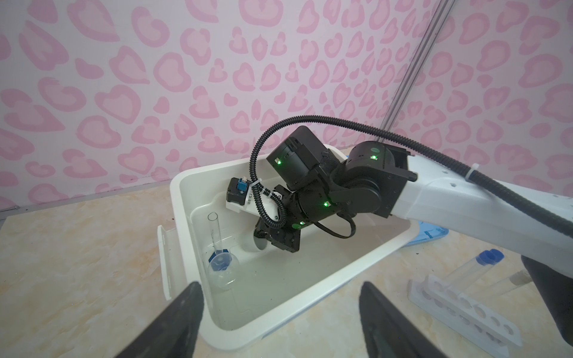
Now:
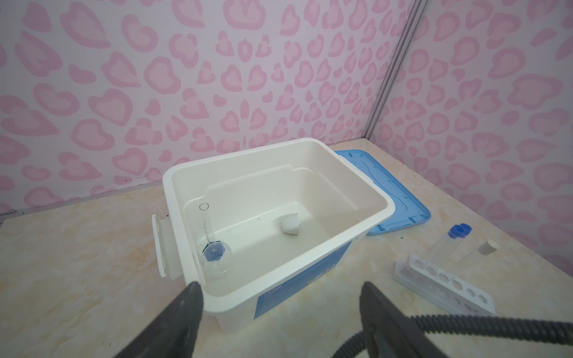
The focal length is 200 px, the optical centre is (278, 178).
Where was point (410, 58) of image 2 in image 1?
[431, 61]
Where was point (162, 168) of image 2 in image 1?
[169, 167]
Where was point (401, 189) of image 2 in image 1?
hidden
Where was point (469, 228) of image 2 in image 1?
[501, 255]
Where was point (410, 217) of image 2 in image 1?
[426, 231]
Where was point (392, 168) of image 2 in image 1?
hidden
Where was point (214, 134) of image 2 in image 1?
[223, 134]
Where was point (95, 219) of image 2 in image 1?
[98, 219]
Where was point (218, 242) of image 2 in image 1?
[225, 252]
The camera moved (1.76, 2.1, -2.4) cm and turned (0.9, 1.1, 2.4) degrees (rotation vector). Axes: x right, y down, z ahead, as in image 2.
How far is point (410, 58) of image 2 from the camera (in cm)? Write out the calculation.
In image 1: (431, 61)
Lens distortion: small, but non-square pixels can throw off triangulation
Depth by eye ≈ 73.4 cm
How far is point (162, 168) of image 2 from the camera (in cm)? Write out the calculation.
In image 1: (169, 167)
Lens distortion: small
Without the rotation = (169, 167) rotated by (-0.9, -1.1, -2.4) degrees = (164, 175)
Shift in y = 175 - 168 = 7 px, too small to triangulate
Depth by eye ≈ 55.8 cm
